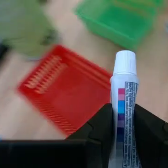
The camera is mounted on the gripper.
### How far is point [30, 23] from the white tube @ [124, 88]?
0.255 m

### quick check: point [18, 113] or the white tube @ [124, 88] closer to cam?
the white tube @ [124, 88]

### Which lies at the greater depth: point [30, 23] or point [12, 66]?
point [12, 66]

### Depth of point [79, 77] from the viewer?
0.311 m

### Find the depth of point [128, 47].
0.302 m

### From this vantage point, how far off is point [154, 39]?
0.302 m

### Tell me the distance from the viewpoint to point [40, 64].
0.286 m

